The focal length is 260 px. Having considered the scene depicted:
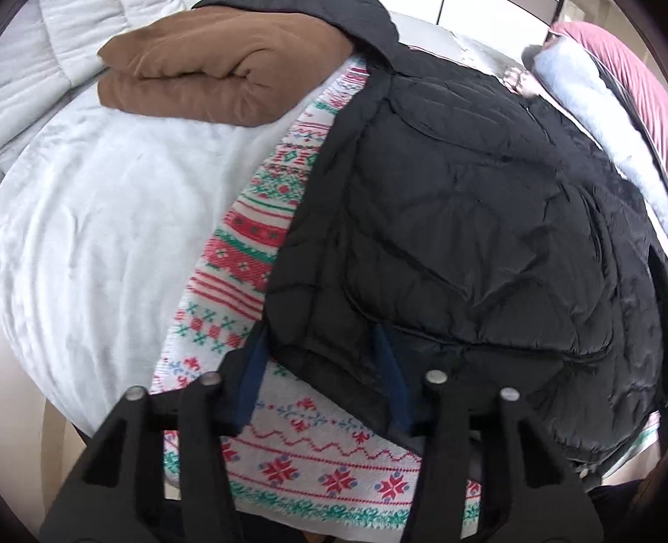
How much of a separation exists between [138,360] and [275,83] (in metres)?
0.243

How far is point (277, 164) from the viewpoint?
0.177m

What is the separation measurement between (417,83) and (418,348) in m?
0.270

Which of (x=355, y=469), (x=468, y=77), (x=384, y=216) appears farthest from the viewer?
(x=468, y=77)

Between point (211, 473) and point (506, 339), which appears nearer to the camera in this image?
point (211, 473)

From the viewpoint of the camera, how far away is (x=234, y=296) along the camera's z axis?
130 millimetres

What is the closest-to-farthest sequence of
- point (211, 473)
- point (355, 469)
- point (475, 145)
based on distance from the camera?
1. point (211, 473)
2. point (355, 469)
3. point (475, 145)

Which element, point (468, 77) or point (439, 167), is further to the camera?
point (468, 77)

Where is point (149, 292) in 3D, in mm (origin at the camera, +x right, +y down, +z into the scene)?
(-116, 14, 135)

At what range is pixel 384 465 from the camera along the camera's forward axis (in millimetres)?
97

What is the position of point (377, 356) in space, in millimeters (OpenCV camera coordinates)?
(18, 35, 104)

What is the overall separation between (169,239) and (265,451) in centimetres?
14.4

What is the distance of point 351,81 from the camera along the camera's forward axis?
10.55 inches

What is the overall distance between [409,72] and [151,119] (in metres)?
0.312

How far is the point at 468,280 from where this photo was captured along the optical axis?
0.127 m

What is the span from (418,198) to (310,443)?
144 mm

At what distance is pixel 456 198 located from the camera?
0.151 metres

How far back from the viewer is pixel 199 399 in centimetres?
6.2

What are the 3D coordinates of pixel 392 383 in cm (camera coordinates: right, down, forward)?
(2.1, 3.9, 8.4)

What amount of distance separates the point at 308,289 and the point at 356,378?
0.152 feet

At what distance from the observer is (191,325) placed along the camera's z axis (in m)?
0.120

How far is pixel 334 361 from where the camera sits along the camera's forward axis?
0.108 metres

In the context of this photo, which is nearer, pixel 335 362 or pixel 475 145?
pixel 335 362
